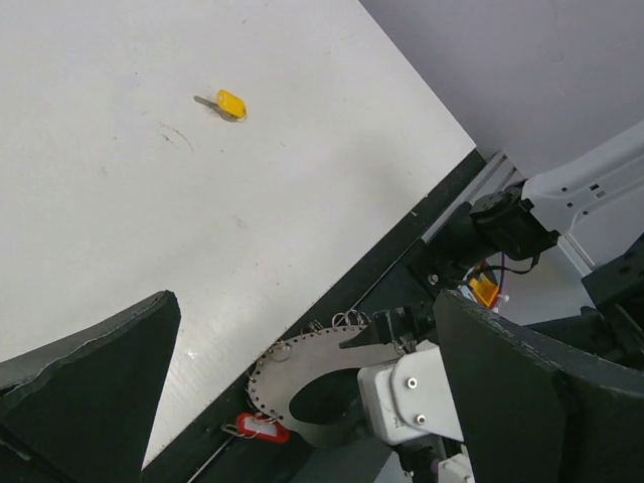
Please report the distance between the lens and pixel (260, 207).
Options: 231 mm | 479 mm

479 mm

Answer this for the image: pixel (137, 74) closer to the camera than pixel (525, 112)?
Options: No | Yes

Yes

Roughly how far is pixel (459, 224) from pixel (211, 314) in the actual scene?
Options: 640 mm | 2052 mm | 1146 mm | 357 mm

357 mm

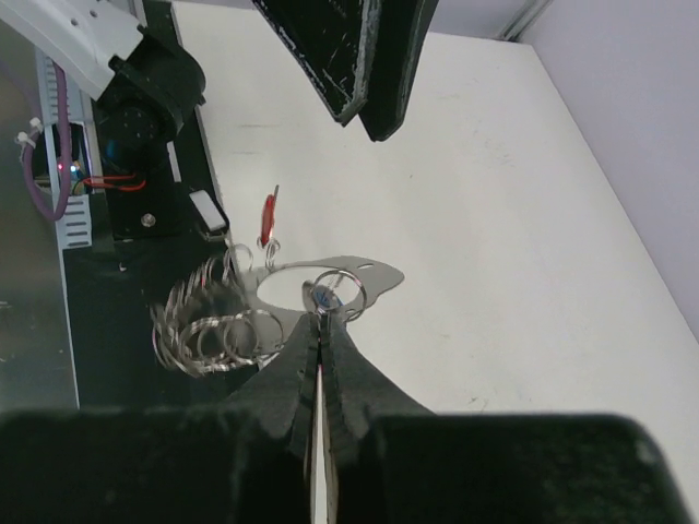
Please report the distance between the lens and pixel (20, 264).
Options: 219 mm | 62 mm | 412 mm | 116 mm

412 mm

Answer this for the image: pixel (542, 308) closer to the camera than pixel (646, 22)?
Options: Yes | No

Yes

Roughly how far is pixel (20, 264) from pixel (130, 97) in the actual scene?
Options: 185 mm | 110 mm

185 mm

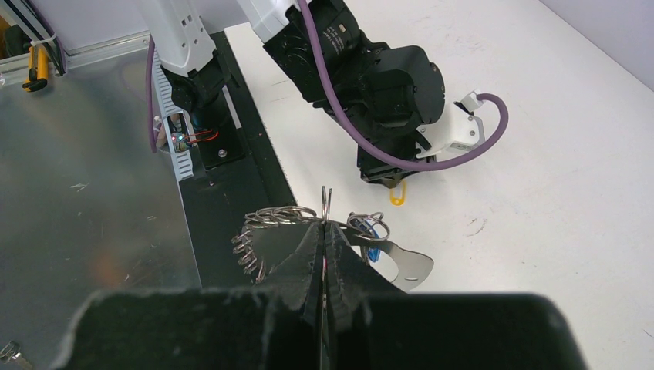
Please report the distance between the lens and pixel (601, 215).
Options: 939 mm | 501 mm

501 mm

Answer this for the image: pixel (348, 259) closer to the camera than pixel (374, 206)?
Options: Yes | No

Yes

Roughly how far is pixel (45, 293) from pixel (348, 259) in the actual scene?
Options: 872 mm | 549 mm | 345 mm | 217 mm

549 mm

